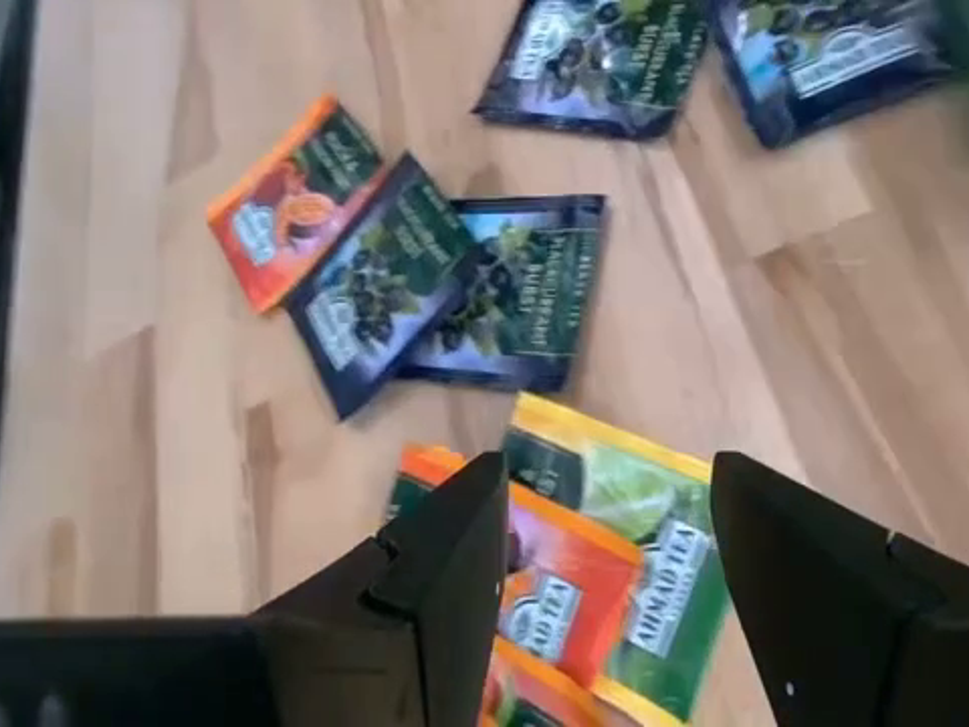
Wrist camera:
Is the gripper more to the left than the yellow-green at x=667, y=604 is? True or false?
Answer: true
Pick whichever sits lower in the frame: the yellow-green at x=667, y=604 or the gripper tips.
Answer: the yellow-green at x=667, y=604
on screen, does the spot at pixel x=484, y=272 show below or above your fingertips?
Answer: above
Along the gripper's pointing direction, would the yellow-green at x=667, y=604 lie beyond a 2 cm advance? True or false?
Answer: true
